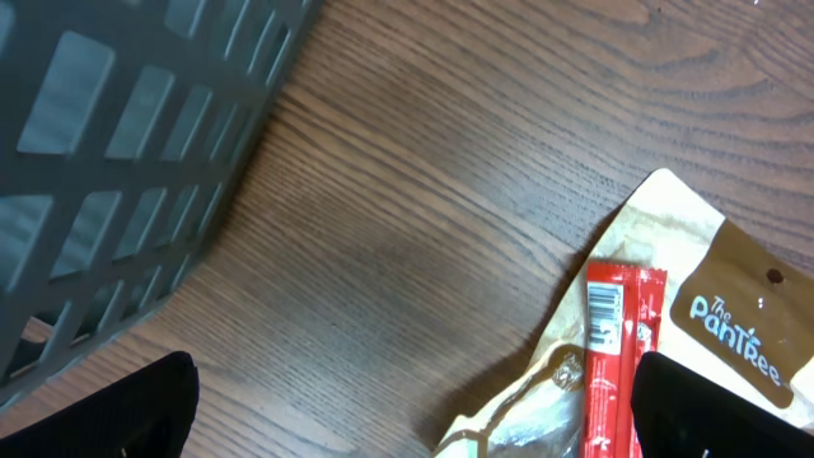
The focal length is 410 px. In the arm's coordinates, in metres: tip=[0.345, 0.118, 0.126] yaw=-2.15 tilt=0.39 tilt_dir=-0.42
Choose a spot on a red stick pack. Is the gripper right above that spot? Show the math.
Red stick pack: pixel (626, 286)
Where the gripper would land: (423, 275)
Gap right in the picture ≈ 0.096 m
Gap up in the picture ≈ 0.001 m
Picture right, in the arm's axes = (cos(yaw), sin(yaw)) = (cos(-2.15), sin(-2.15)) = (-0.547, -0.837)
Picture up, in the arm's axes = (-sin(yaw), cos(yaw)) = (0.837, -0.547)
Move = gap right × picture right + gap up × picture up = 0.096 × (-0.547, -0.837) + 0.001 × (0.837, -0.547) = (-0.052, -0.081) m
Goal = tip + move = (0.345, 0.118) + (-0.052, -0.081) = (0.293, 0.037) m
Distance to move = √((-0.052)² + (-0.081)²) = 0.096 m
Lined up (within 0.02 m)? 0.096 ≥ 0.02, so no
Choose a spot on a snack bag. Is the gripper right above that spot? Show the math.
Snack bag: pixel (735, 330)
Where the gripper would land: (423, 275)
Gap right in the picture ≈ 0.150 m
Gap up in the picture ≈ -0.020 m
Picture right, in the arm's axes = (cos(yaw), sin(yaw)) = (cos(-2.15), sin(-2.15)) = (-0.547, -0.837)
Picture up, in the arm's axes = (-sin(yaw), cos(yaw)) = (0.837, -0.547)
Move = gap right × picture right + gap up × picture up = 0.150 × (-0.547, -0.837) + (-0.020) × (0.837, -0.547) = (-0.099, -0.115) m
Goal = tip + move = (0.345, 0.118) + (-0.099, -0.115) = (0.246, 0.003) m
Distance to move = √((-0.099)² + (-0.115)²) = 0.152 m
Lined up (within 0.02 m)? 0.152 ≥ 0.02, so no
